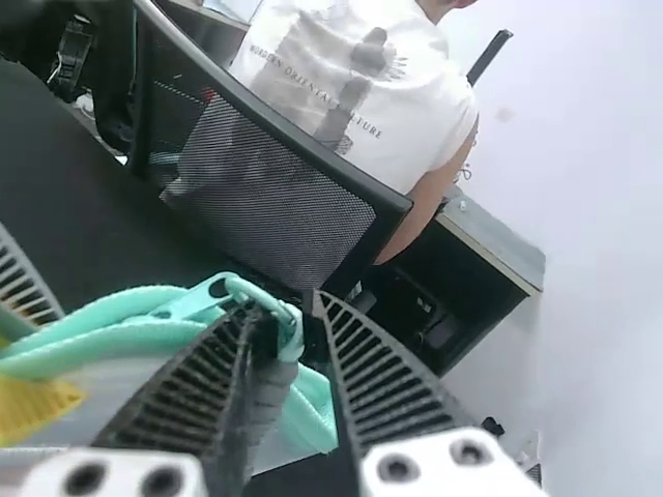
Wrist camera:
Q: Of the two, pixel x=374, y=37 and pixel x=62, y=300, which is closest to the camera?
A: Pixel x=62, y=300.
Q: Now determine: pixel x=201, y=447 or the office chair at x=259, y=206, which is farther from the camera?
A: The office chair at x=259, y=206.
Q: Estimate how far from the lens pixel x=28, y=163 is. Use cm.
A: 52.3 cm.
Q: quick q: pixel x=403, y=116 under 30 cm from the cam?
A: No.
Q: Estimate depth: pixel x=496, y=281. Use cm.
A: 133.3 cm.
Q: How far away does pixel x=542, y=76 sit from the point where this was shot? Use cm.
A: 143.8 cm.
